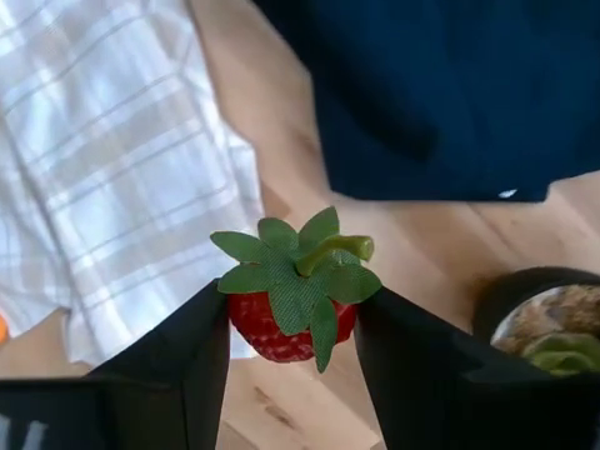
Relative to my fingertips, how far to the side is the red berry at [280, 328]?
0.6cm left
